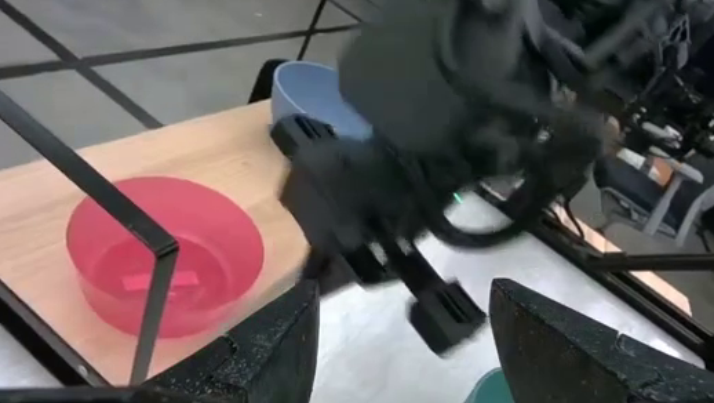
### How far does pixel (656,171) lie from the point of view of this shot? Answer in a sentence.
Pixel (656,171) is at a depth of 106 inches.

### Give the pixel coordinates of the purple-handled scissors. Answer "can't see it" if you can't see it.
can't see it

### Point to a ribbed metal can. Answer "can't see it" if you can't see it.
can't see it

